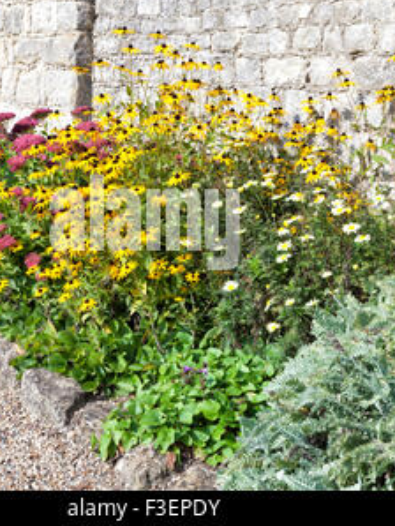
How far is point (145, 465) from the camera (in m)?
2.822
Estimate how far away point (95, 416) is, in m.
3.215
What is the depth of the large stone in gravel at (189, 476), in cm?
274.4
